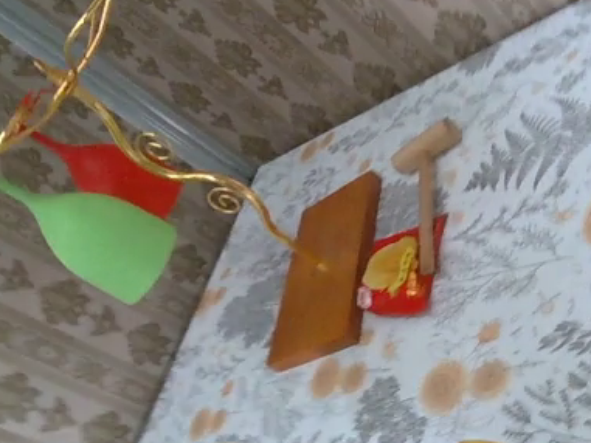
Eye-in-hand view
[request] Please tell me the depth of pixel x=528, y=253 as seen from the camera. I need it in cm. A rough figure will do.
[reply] 45
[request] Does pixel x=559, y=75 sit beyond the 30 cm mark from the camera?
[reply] yep
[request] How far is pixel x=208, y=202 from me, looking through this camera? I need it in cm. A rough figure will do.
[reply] 104
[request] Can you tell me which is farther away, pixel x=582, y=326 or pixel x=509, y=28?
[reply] pixel x=509, y=28
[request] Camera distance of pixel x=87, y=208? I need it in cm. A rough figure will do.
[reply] 53
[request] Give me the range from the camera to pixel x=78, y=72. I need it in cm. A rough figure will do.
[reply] 52
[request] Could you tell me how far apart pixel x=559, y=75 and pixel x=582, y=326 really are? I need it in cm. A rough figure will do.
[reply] 26
